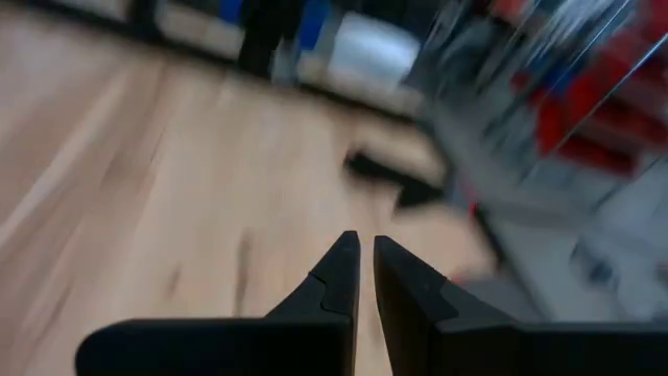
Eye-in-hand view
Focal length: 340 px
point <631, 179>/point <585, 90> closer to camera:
Point <585, 90>.
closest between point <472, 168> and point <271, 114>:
Point <271, 114>.
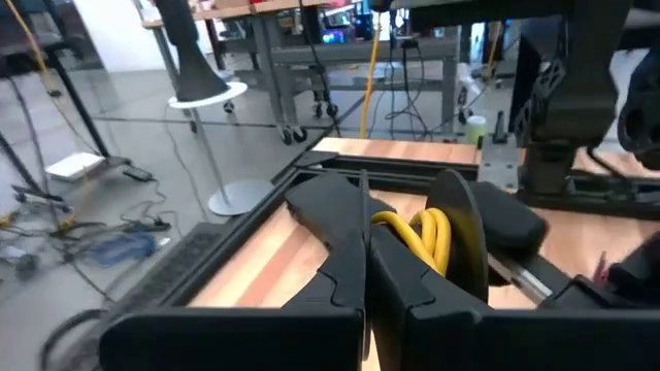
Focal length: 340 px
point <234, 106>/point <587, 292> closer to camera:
Point <587, 292>.
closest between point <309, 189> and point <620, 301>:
Point <620, 301>.
